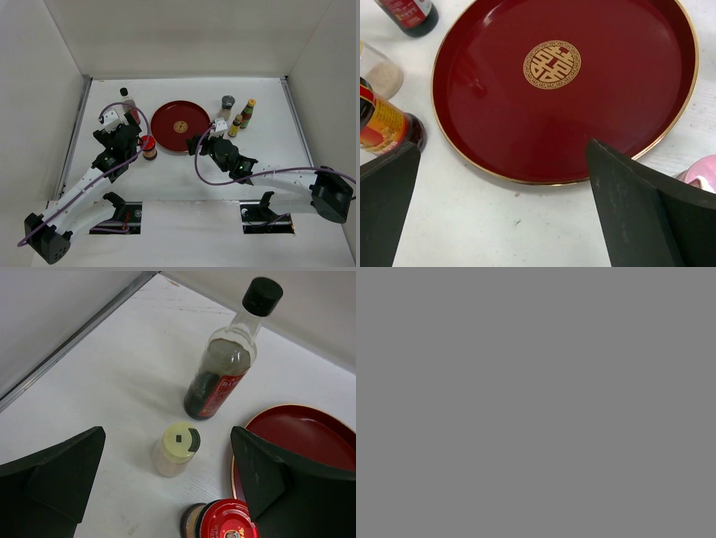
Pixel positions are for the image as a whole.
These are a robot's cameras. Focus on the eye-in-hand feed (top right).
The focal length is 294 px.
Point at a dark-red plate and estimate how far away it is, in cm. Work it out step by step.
Position in the image: (495, 113)
Edges: (440, 124), (689, 19)
Size in the image = √((689 - 440)² + (124 - 19)²) = 270 px
Real size ≈ 29.4 cm
Depth = focal length × real size / size in the image = 294 × 29.4 / 270 = 32.0 cm
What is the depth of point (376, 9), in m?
0.53
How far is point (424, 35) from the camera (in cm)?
45.2
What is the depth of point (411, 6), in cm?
40.4
